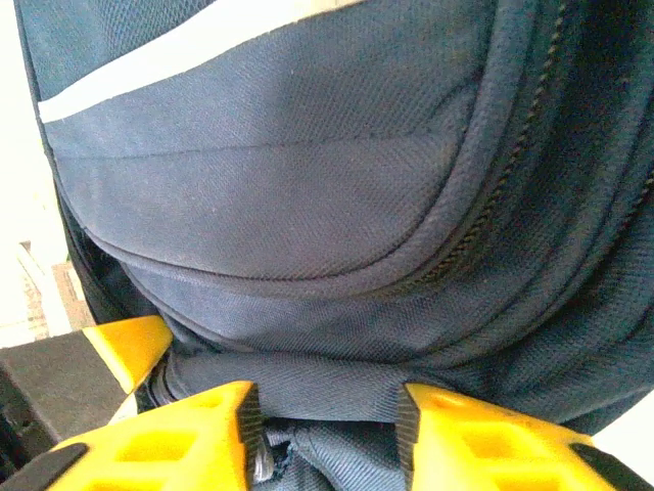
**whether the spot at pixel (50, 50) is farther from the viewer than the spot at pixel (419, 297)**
yep

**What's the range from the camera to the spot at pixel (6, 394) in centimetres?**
16.8 centimeters

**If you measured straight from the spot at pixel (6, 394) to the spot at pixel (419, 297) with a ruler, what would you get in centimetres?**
18.2 centimeters

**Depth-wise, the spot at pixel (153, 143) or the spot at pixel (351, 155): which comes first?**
the spot at pixel (351, 155)

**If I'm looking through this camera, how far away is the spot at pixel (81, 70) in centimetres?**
13.5 centimeters

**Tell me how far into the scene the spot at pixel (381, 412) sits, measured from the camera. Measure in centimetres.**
9.6 centimeters

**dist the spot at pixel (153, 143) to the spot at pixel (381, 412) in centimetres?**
9.8 centimeters

